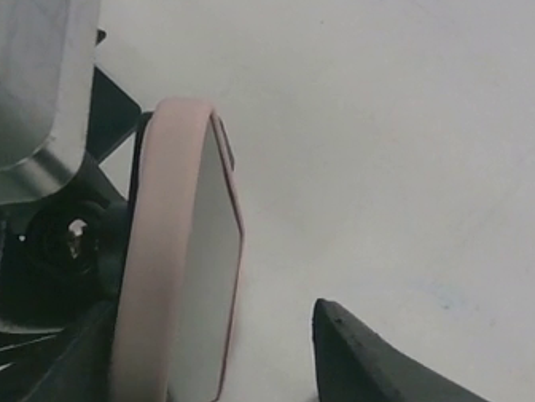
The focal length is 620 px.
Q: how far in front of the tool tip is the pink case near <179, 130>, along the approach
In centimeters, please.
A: 2.1 centimeters
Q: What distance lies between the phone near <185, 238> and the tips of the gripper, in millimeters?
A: 30 millimeters
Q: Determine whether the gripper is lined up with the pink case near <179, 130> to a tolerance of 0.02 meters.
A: no
